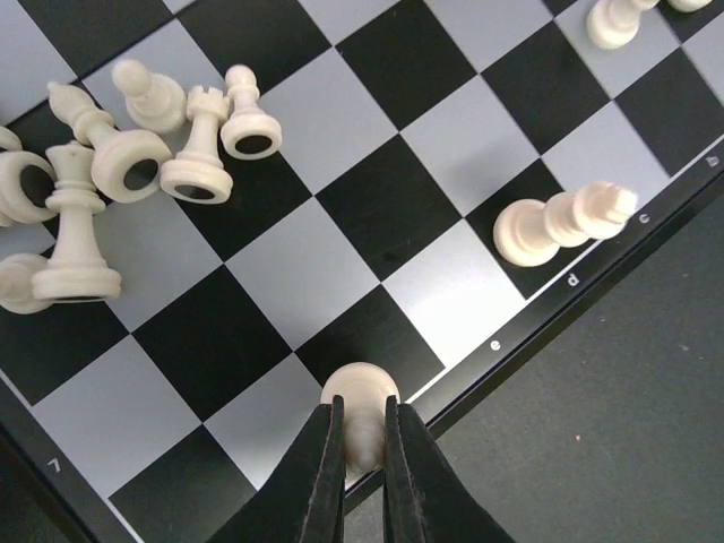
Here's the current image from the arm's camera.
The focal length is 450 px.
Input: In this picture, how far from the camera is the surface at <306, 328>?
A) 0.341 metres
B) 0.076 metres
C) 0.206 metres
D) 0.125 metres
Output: D
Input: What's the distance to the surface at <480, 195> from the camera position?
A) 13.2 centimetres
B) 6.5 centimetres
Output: A
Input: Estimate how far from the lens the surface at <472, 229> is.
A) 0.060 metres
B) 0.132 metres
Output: B
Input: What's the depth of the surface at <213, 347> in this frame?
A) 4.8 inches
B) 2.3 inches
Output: A
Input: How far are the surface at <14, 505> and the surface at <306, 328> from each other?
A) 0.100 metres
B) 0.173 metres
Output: A
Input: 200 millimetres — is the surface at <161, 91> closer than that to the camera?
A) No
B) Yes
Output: B
